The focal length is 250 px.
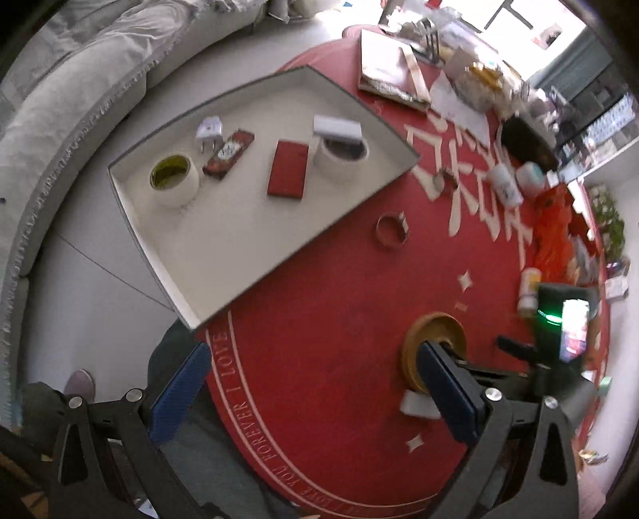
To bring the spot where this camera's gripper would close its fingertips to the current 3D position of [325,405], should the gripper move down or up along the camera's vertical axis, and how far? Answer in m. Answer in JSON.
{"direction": "down", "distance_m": 0.083}

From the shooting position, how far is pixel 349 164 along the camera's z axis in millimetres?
214

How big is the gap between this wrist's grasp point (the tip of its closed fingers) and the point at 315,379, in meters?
0.090

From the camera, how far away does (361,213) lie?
0.242m

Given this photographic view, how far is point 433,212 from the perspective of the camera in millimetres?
262

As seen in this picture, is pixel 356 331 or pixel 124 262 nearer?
pixel 356 331

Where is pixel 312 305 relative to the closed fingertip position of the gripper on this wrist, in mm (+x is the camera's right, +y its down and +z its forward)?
(-1, -7, 83)

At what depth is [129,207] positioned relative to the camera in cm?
19.2

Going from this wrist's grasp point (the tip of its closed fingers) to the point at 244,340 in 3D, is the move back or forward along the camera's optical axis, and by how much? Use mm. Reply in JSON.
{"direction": "forward", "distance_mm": 67}

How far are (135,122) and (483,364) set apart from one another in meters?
1.282

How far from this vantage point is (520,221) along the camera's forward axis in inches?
11.93

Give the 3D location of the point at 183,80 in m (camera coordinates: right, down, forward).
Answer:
(-0.607, -0.904, 0.762)

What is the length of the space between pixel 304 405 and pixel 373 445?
0.086 meters

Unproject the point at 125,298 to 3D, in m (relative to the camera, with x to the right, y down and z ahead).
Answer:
(-0.547, 0.074, 0.560)

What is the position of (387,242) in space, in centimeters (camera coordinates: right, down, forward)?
(7.5, -3.1, 24.0)

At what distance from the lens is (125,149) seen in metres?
0.646

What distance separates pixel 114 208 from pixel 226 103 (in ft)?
2.220

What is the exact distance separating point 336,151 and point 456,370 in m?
0.217

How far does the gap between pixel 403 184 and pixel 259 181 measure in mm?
164

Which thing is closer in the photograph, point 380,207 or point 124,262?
point 380,207

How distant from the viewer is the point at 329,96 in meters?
0.261

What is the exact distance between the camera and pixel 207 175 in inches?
8.62

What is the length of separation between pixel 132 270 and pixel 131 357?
25.5 centimetres

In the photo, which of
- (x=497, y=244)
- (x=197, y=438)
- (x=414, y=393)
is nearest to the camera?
(x=197, y=438)

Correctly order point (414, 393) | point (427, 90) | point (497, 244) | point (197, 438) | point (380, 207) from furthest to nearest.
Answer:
point (427, 90)
point (497, 244)
point (380, 207)
point (414, 393)
point (197, 438)

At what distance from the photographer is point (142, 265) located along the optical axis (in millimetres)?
592

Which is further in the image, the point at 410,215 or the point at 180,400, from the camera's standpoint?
the point at 410,215
